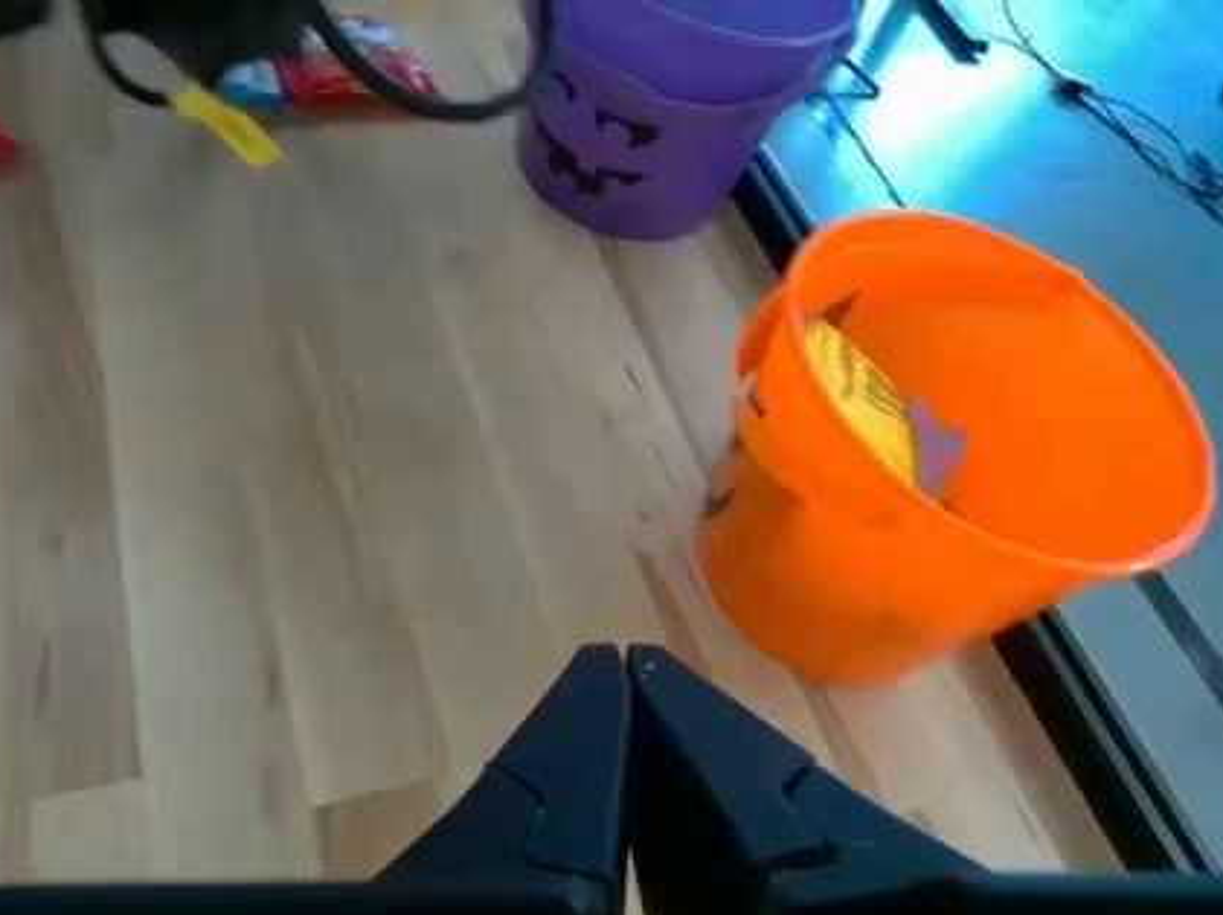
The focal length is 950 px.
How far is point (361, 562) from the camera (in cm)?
32.9
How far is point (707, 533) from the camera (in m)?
0.356
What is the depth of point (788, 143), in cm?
222.0
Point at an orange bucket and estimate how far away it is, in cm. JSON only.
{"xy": [864, 576], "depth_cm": 28.4}
